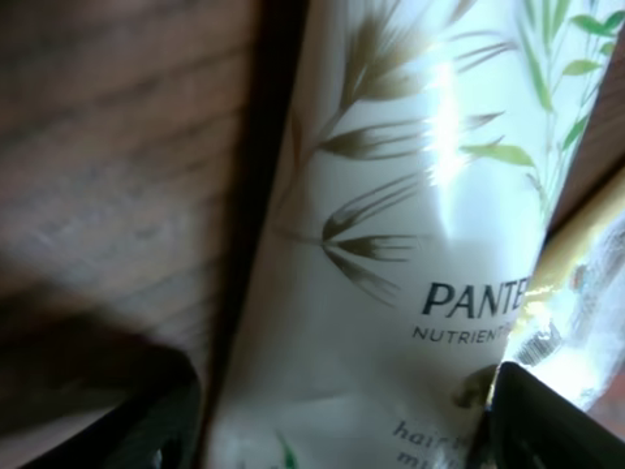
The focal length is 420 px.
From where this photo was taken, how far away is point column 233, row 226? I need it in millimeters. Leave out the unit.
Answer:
86
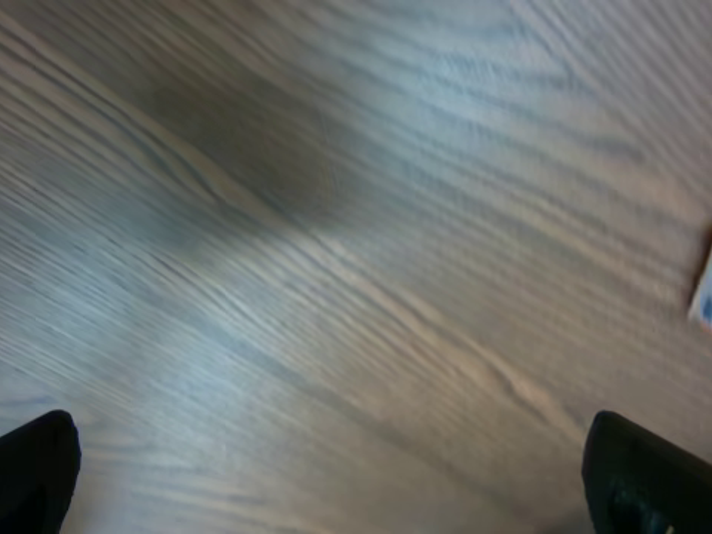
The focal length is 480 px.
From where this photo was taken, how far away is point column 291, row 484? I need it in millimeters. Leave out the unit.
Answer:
298
